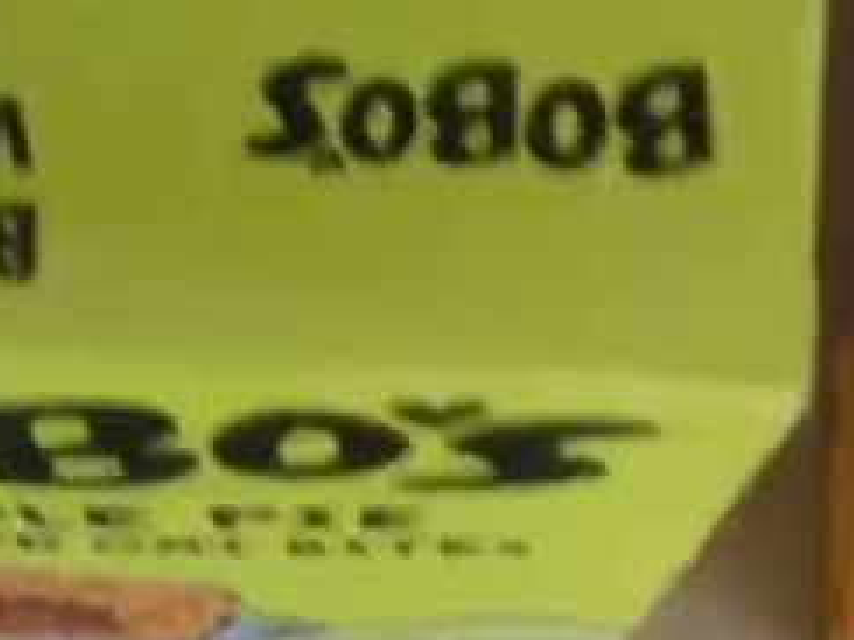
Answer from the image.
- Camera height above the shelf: 0.319 m
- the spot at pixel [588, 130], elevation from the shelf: 0.150 m
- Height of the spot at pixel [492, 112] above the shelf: 0.150 m
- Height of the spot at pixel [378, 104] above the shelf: 0.151 m
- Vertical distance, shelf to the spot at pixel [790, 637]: 0.000 m
